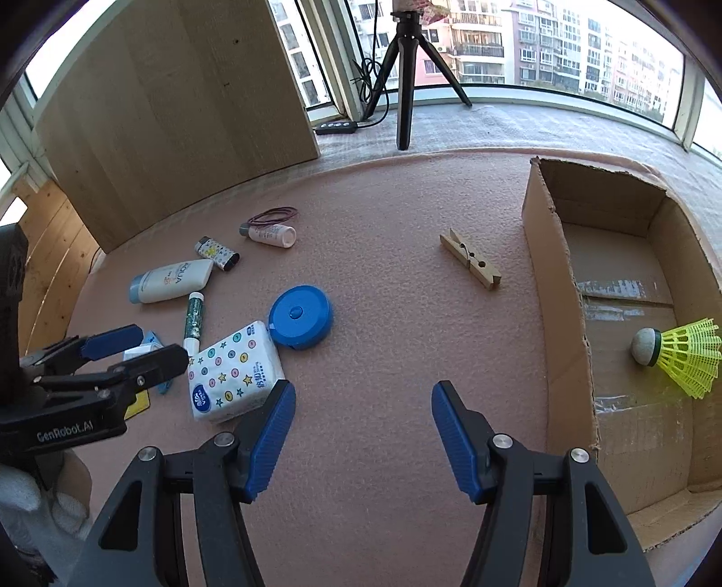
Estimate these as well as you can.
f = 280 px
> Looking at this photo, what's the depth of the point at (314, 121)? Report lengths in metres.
0.376
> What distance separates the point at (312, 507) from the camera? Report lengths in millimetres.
143
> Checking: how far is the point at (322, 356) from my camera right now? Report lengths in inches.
7.5
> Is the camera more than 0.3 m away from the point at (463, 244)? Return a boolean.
false
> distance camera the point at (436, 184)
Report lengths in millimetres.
248
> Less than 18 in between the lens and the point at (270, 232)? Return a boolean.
true
